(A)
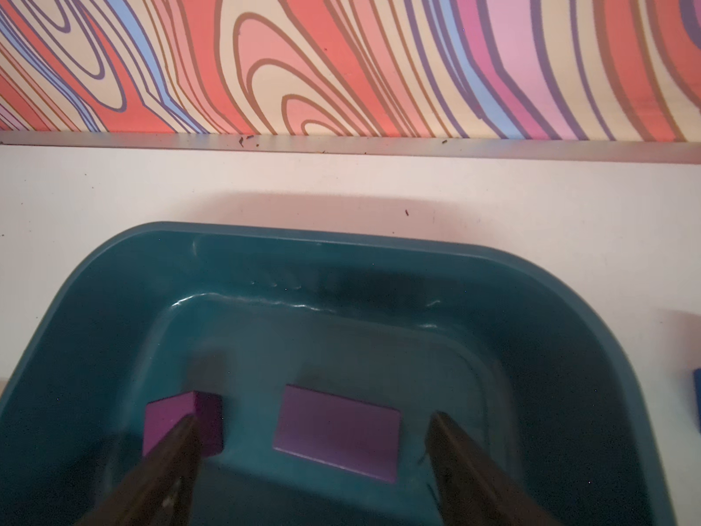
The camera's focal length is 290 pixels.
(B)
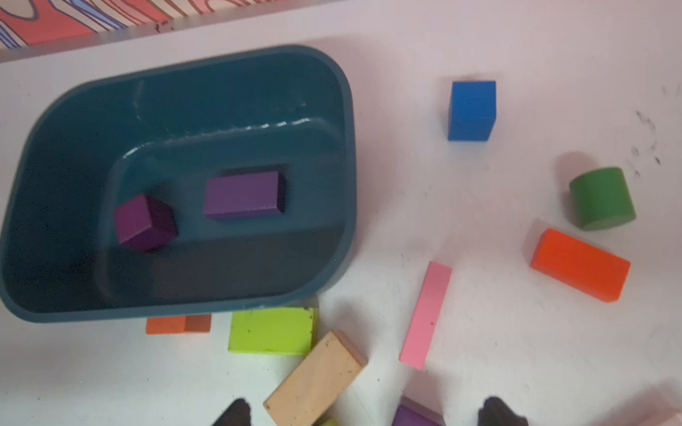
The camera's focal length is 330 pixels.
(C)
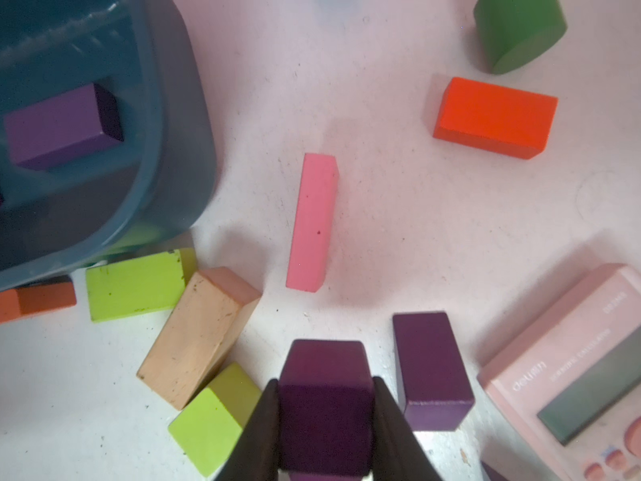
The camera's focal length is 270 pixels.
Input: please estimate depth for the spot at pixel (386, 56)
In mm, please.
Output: 152
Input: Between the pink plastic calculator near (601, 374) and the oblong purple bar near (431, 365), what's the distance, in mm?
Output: 76
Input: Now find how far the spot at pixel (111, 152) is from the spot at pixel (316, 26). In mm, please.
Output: 146
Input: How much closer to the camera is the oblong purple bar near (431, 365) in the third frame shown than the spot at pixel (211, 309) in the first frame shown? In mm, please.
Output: 64
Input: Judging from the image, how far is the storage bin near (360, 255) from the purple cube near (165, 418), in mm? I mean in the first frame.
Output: 127
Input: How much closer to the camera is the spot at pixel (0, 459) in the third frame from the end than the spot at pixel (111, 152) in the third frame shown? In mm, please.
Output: 57
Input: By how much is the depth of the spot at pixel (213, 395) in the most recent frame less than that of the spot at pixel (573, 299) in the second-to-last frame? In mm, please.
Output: 71
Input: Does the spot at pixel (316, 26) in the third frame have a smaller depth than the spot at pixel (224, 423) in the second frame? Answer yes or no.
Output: no
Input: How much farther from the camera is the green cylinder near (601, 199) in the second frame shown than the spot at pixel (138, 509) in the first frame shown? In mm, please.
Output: 136
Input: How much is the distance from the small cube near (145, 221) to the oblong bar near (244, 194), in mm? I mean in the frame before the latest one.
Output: 76
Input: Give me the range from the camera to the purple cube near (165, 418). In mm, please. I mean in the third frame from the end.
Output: 141
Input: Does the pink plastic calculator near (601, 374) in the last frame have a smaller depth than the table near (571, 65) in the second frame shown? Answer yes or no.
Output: yes
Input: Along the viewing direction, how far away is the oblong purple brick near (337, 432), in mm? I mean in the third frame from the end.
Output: 146
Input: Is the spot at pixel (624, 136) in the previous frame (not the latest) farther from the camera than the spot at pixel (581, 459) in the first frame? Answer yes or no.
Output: yes
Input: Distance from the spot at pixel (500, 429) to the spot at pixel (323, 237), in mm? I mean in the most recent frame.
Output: 134
